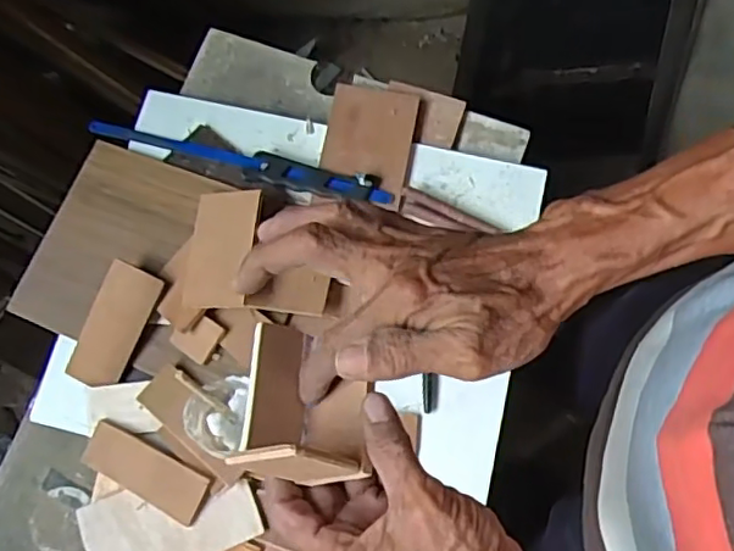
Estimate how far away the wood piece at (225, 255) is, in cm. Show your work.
Opposite edges: (230, 191), (211, 308)
Real size across the view: about 10.4 cm
Size in pixels = sqrt((230 - 211)^2 + (308 - 191)^2) = 119 px
Focal length: about 710 px
Distance from the camera = focal length * real size / size in pixels = 710 * 10.4 / 119 = 62.1 cm
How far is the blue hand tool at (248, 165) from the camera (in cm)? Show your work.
Opposite edges: (89, 131), (394, 196)
Real size across the view: about 29.4 cm
Size in pixels = sqrt((394 - 89)^2 + (196 - 131)^2) = 312 px
Distance from the camera = focal length * real size / size in pixels = 710 * 29.4 / 312 = 66.9 cm
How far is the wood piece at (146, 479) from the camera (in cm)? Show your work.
Opposite edges: (89, 439), (203, 504)
Real size across the view: about 11.1 cm
Size in pixels = sqrt((203 - 89)^2 + (504 - 439)^2) = 131 px
Distance from the camera = focal length * real size / size in pixels = 710 * 11.1 / 131 = 60.2 cm
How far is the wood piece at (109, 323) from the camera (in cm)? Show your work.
Opposite edges: (141, 269), (86, 384)
Real size across the view: about 11.4 cm
Size in pixels = sqrt((141 - 86)^2 + (384 - 269)^2) = 127 px
Distance from the camera = focal length * real size / size in pixels = 710 * 11.4 / 127 = 63.7 cm
